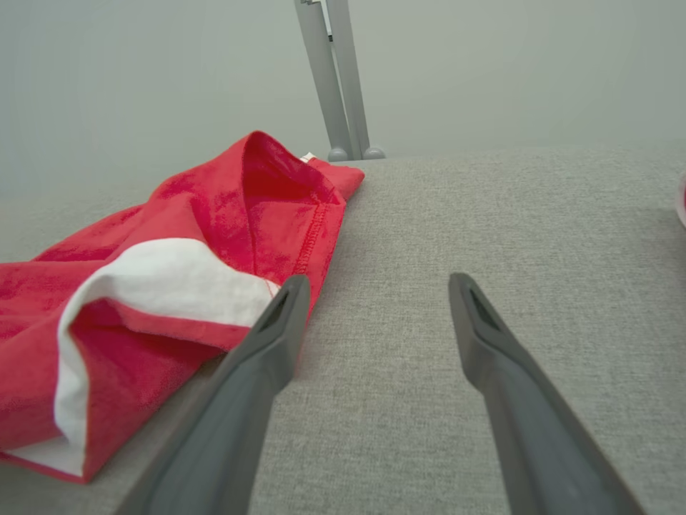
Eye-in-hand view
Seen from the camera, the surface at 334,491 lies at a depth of 13 cm.
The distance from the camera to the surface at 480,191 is 26 cm.
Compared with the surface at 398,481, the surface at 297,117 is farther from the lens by 50 cm.
